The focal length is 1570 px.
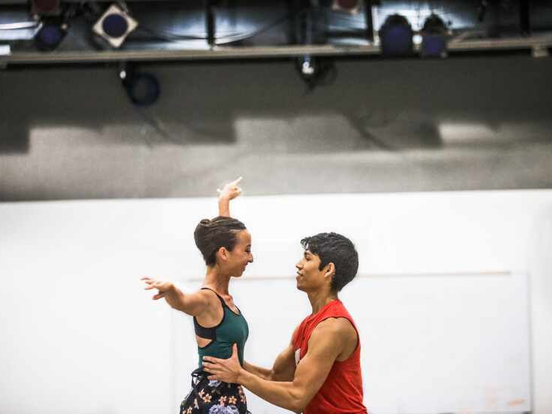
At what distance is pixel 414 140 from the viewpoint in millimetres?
11555

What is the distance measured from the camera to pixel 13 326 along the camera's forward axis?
1129cm

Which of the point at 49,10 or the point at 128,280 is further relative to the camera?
the point at 128,280

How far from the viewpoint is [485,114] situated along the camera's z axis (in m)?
11.6

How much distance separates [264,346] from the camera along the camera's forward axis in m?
10.8

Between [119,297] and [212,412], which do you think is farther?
[119,297]

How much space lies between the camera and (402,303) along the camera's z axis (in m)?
10.9

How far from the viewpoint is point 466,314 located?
10.9 metres

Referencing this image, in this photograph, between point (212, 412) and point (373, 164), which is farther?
point (373, 164)

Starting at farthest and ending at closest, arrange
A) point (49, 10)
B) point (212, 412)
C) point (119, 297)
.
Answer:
point (119, 297) → point (49, 10) → point (212, 412)

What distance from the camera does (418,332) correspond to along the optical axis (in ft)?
35.7

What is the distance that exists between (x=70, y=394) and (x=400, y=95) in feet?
10.6

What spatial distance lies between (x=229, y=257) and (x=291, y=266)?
454 cm

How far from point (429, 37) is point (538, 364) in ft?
10.1

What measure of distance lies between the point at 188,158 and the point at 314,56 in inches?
48.0

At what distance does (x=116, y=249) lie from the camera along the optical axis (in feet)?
36.8

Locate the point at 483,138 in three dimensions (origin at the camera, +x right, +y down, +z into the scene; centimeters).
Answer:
(153, -50, 1160)

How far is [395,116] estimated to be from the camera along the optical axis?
11.6 m

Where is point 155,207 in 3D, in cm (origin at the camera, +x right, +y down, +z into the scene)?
(-86, 0, 1120)

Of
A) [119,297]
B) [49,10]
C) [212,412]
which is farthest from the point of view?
[119,297]

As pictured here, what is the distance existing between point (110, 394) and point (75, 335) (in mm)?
498

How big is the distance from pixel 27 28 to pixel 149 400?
275 centimetres

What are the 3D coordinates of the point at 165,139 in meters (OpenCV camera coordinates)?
(-0.82, -0.50, 11.62)
